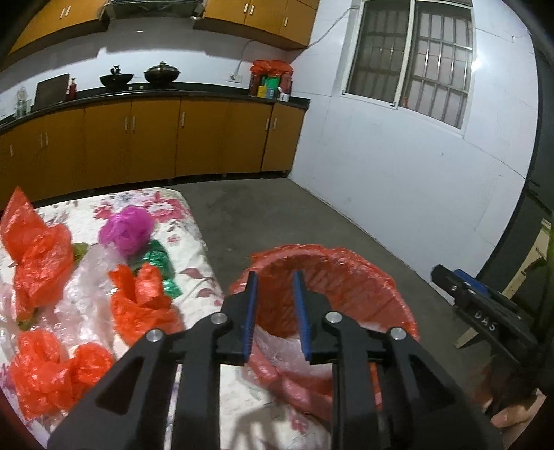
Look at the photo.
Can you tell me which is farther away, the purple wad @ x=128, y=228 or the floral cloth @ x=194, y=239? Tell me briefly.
Looks like the floral cloth.

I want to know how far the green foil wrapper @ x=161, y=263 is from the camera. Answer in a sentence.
The depth is 232 millimetres.

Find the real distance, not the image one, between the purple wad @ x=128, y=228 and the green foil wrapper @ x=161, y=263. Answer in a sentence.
I get 60 millimetres.

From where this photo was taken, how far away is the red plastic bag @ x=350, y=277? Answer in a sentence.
I'd estimate 370 millimetres.

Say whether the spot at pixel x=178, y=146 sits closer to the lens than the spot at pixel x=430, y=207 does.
No

